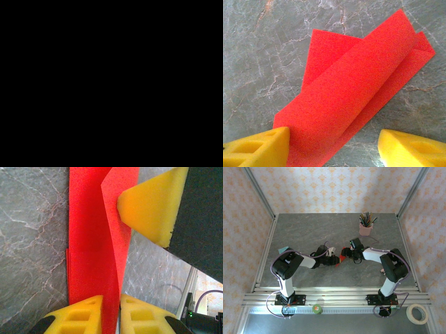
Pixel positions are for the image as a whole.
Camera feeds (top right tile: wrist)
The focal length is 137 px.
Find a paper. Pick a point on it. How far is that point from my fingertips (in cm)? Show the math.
Where the fingertips would meet: at (336, 133), depth ≈ 9.3 cm
Paper: at (355, 90), depth ≈ 7.6 cm
Forward = object depth − fingertip depth = 7.6 − 9.3 = -1.7 cm
Right of the fingertips ≈ 1.1 cm
Down from the fingertips ≈ -3.1 cm
Distance = √(forward² + right² + down²) = √((-1.7)² + 1.1² + (-3.1)²) = 3.7 cm
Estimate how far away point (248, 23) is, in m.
0.151
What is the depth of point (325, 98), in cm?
8.3
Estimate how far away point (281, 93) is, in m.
0.135
